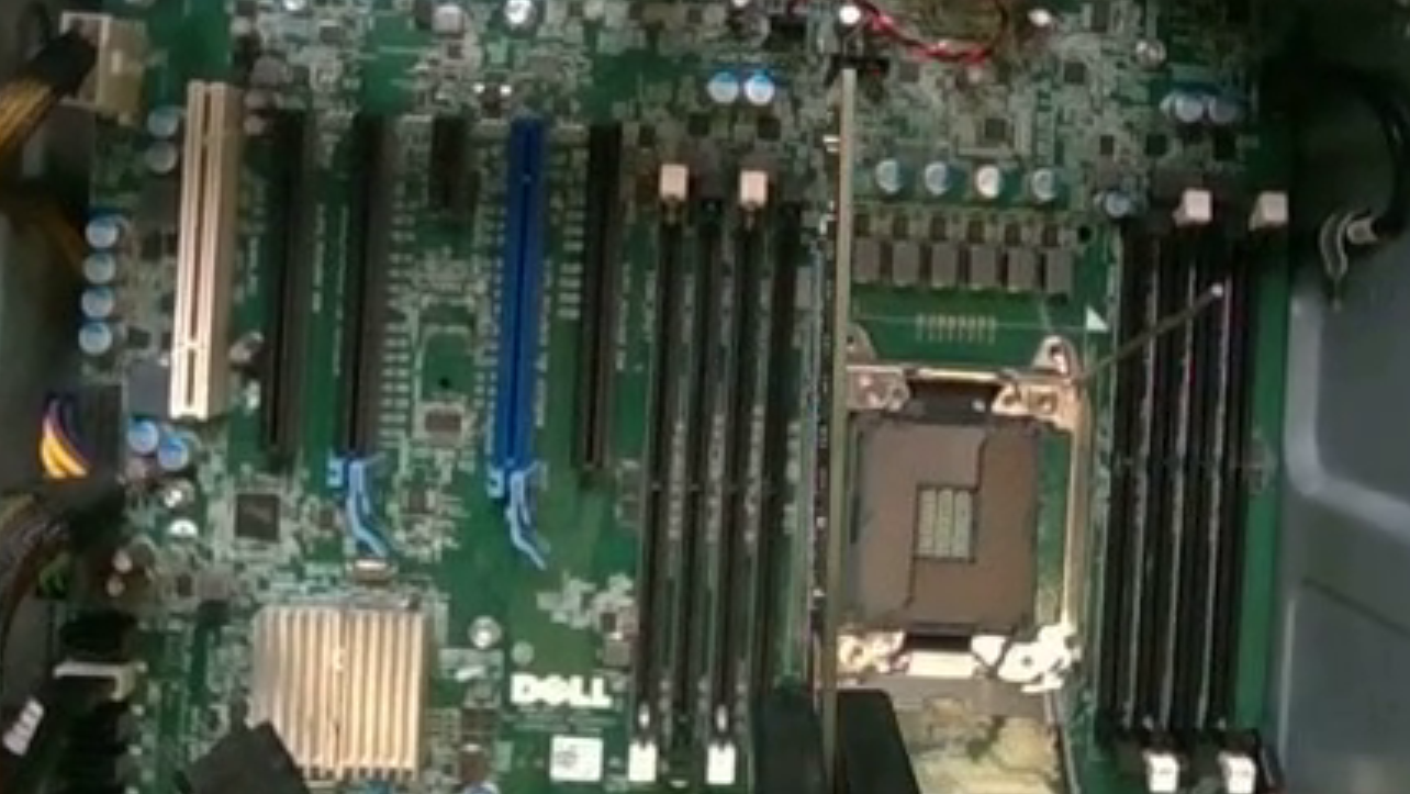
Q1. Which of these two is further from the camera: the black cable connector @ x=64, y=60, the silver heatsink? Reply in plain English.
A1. The silver heatsink, it's more distant.

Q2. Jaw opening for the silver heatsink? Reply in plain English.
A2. roughly 4.4 centimeters

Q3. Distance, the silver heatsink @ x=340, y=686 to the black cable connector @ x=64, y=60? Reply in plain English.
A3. About 17.2 centimeters apart.

